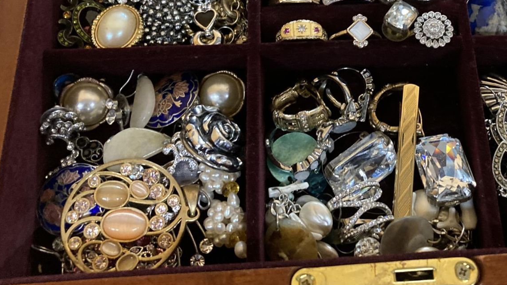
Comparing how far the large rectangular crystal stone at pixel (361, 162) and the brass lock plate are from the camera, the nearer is the brass lock plate.
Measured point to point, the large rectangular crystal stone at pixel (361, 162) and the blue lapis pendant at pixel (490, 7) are 0.090 m apart.
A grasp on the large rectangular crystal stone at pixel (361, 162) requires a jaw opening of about 0.017 m.
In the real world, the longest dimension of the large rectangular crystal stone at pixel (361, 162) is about 0.031 m.
